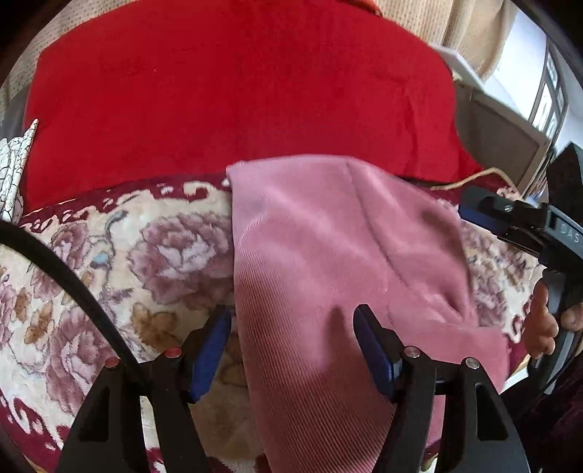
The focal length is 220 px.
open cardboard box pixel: no open cardboard box in this image
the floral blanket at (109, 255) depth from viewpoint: 7.5 inches
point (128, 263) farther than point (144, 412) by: 3.1 inches
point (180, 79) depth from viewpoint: 11.6 inches
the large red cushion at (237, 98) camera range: 13.4 inches
